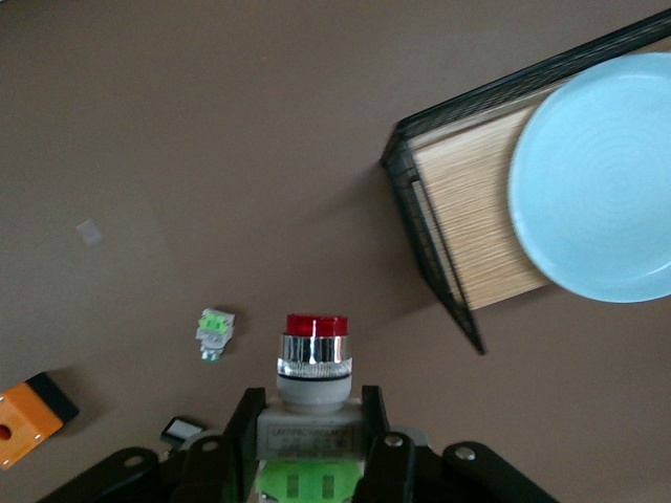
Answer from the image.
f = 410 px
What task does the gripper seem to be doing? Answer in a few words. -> Holding a red-topped component
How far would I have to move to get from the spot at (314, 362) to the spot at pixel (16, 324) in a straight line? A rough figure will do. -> 588 mm
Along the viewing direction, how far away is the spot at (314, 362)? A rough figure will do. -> 146 mm
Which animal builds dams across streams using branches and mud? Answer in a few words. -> The beaver
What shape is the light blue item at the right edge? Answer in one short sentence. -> It is round.
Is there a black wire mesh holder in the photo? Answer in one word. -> Yes
